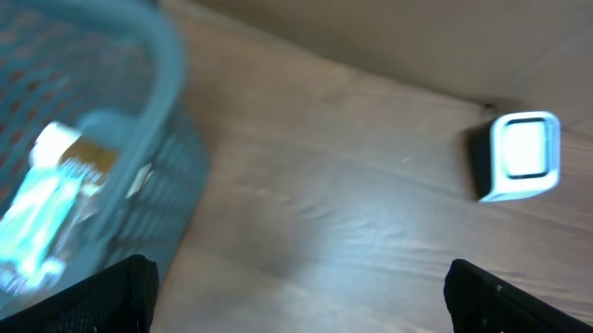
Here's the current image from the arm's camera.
> Depth of the blue basket near (158, 110) from the viewer? Roughly is fine.
8 in.
> Depth of the point at (519, 66) from the viewer? Roughly is fine.
17 in.
> Depth of the point at (251, 27) from the viewer? Roughly is fine.
22 in.
> Depth of the point at (178, 16) from the viewer? Roughly is fine.
22 in.
> Depth of the point at (280, 64) from the viewer? Roughly is fine.
21 in.
> Depth of the point at (545, 180) from the viewer? Roughly is fine.
17 in.
> Could you estimate how far the point at (105, 254) is from the camera? Roughly is fine.
8 in.
> How far is the point at (498, 47) from me, looking through this camera? Roughly is fine.
16 in.
